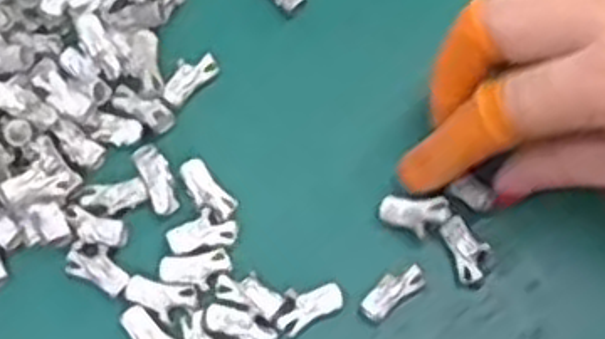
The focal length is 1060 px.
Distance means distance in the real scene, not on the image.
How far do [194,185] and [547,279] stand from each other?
12.1 centimetres

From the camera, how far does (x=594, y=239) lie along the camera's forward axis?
35.1 centimetres

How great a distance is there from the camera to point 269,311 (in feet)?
1.099

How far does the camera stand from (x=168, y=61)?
1.199 feet

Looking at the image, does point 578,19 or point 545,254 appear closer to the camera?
point 578,19

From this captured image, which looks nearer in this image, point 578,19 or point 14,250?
point 578,19

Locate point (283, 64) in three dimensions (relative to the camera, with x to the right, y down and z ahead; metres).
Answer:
(-0.007, -0.037, 0.373)

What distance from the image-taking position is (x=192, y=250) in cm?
34.2

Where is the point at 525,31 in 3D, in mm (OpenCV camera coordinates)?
(65, -41, 310)

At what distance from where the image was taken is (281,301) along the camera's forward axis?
13.26 inches

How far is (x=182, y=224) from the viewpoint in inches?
13.61

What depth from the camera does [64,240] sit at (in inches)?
13.40

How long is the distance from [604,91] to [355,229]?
0.096 m

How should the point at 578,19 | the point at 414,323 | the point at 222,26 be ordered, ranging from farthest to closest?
the point at 222,26 > the point at 414,323 > the point at 578,19

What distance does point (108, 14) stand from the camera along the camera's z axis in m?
0.369

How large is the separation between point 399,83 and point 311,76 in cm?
3.1

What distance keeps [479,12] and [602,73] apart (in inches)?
1.70

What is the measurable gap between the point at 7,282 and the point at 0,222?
0.065ft

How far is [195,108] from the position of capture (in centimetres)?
36.2

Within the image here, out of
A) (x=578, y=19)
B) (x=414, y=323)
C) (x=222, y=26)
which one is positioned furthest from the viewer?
(x=222, y=26)

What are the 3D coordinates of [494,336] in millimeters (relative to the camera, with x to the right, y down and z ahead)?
(63, 54, 342)

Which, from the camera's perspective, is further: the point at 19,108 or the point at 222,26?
the point at 222,26
